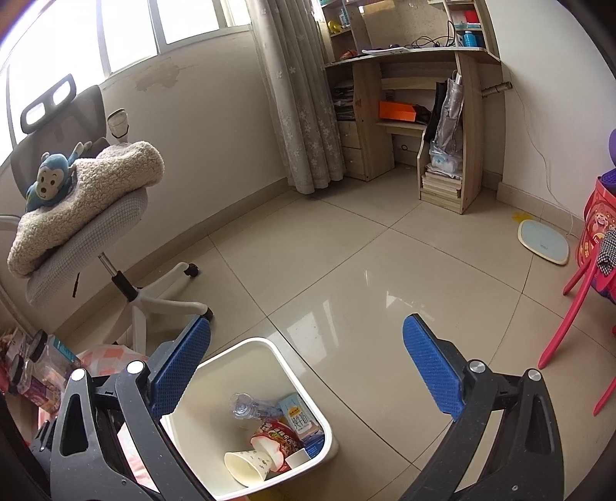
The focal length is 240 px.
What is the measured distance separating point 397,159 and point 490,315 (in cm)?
122.7

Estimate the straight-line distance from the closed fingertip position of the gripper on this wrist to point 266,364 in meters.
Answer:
0.294

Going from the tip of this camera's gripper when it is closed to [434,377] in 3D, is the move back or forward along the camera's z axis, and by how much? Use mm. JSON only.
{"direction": "back", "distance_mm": 56}

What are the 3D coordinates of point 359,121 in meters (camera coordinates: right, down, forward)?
(0.276, -0.694, 1.111)

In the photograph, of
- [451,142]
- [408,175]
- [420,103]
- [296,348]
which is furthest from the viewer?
[408,175]

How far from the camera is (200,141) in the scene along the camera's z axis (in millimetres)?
1050

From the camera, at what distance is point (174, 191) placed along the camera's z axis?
1079 mm

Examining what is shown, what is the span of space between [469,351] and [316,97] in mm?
1224

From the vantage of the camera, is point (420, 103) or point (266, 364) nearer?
point (266, 364)

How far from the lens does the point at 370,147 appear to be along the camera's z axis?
122.5 cm

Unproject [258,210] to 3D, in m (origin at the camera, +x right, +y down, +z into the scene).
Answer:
(-0.284, -0.237, 1.334)

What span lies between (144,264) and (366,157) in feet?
4.559

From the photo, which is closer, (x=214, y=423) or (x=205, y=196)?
(x=214, y=423)

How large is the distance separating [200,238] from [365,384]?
1.132 meters

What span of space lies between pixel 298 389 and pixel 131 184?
0.555 metres

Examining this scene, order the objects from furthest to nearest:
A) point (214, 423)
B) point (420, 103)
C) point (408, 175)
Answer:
point (408, 175)
point (420, 103)
point (214, 423)

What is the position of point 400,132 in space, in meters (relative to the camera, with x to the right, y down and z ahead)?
(0.523, -0.675, 1.149)

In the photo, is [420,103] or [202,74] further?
[420,103]

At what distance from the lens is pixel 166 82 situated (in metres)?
0.795

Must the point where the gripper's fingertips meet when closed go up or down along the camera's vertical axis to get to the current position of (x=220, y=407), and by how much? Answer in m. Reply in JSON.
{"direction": "down", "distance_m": 0.264}

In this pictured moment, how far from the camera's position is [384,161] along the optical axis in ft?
4.376

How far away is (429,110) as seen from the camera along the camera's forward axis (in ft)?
3.248

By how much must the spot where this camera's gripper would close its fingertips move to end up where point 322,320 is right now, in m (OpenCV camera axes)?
(0.041, 0.164, 0.550)

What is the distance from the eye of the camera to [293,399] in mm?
444

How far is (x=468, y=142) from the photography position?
69.2cm

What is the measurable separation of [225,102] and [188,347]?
1319 mm

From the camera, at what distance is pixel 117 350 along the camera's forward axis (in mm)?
428
